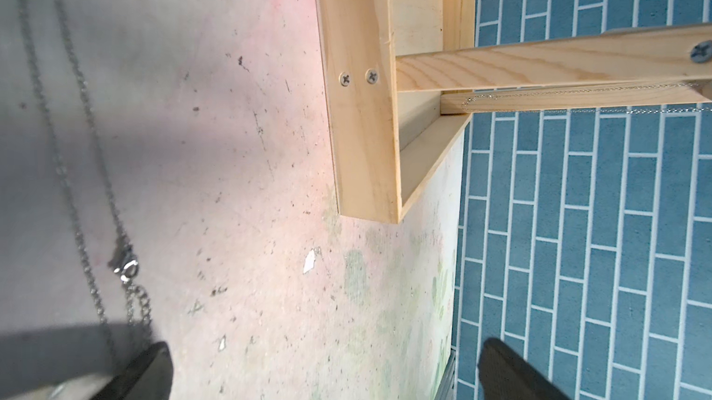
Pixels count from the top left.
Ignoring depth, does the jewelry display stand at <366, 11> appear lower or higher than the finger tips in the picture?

higher

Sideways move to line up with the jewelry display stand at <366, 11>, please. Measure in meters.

right by 0.019 m

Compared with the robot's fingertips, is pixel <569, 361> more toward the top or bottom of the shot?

bottom

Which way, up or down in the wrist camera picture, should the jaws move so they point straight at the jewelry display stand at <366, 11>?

up

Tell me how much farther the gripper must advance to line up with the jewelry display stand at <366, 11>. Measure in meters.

0.100 m

